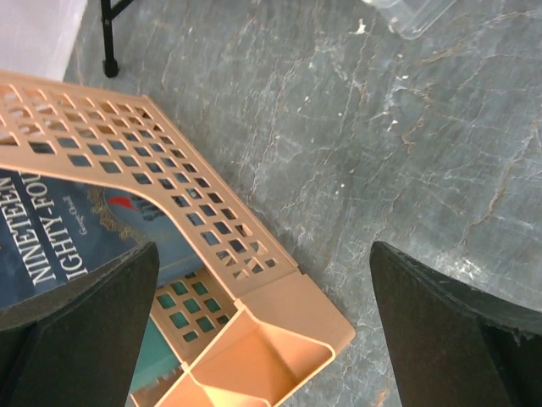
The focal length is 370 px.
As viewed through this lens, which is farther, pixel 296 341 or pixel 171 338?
pixel 296 341

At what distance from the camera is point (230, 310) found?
0.35m

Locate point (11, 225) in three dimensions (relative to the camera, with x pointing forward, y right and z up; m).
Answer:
(0.244, -0.175, -0.015)

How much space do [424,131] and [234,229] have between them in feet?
0.54

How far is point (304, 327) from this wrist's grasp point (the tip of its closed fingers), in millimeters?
131

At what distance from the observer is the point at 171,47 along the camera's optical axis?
381mm

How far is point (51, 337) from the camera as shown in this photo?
76mm

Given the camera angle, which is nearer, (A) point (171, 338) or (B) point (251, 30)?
(A) point (171, 338)

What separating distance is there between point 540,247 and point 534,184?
3.9 cm

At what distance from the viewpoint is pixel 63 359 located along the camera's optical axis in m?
0.08

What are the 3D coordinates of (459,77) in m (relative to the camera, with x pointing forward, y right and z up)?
(0.241, 0.124, 0.083)

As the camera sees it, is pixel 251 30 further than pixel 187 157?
No

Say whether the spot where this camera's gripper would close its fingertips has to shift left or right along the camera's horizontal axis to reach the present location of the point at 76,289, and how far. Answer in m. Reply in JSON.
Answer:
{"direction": "left", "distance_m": 0.048}

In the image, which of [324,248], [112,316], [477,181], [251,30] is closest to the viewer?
[112,316]

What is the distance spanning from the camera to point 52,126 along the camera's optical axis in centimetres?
27.5

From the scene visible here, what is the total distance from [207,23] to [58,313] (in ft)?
1.11

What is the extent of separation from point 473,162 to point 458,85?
2.04 inches

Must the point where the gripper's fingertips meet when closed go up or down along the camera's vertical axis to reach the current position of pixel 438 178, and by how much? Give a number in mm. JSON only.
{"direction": "up", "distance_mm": 36}

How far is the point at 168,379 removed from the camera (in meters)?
0.32

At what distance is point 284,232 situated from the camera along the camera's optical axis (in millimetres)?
323

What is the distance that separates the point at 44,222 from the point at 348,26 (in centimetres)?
26.5

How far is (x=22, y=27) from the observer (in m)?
0.46

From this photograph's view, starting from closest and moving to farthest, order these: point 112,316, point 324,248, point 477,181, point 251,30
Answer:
point 112,316 → point 477,181 → point 324,248 → point 251,30

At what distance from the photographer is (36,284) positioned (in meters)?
0.23

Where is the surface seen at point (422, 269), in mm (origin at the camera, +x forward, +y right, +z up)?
(110, 45, -20)

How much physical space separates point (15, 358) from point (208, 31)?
0.35 m

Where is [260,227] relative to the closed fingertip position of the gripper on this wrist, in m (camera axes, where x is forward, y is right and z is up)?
(0.181, -0.006, -0.003)
